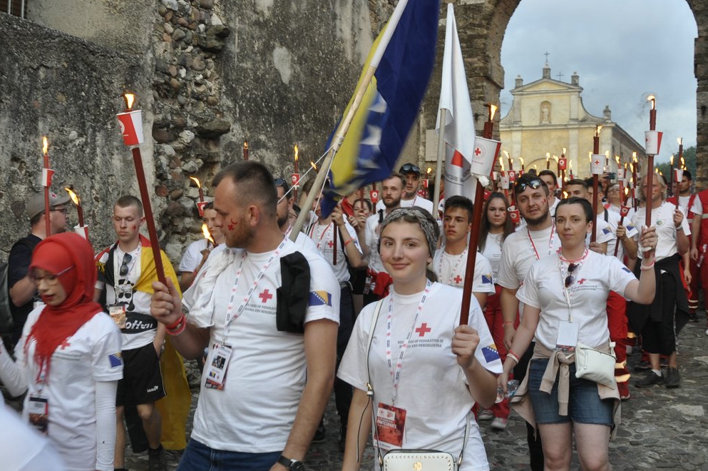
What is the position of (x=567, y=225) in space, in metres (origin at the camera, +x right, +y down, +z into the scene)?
(1.20, -0.05, 4.64)

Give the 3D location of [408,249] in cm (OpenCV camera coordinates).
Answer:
(22, 6, 323)

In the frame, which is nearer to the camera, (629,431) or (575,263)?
(575,263)

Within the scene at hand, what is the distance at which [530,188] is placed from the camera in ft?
19.8

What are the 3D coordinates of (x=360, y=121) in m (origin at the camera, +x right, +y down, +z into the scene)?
(0.03, -0.68, 4.80)

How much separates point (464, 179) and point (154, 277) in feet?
9.40

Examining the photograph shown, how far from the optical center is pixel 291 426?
9.90ft

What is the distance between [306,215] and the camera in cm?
378

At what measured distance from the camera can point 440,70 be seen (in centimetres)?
1768

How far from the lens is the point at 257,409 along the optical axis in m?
2.97

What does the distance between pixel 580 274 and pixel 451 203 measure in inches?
63.9

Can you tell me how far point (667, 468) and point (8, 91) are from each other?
569 centimetres

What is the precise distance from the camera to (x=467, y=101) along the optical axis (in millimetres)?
6179

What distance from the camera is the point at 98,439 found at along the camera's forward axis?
3.30 m

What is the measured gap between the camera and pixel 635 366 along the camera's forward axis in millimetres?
8825

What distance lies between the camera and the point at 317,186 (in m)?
3.94

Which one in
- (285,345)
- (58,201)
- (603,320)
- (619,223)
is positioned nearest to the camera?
(285,345)

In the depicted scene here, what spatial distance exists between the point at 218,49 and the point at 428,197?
354 centimetres

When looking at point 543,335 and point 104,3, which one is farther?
point 104,3

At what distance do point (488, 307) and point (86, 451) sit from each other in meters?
4.09

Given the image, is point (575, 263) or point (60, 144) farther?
point (60, 144)

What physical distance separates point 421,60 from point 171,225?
424 centimetres

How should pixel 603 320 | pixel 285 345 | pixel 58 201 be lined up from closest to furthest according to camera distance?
pixel 285 345 < pixel 603 320 < pixel 58 201
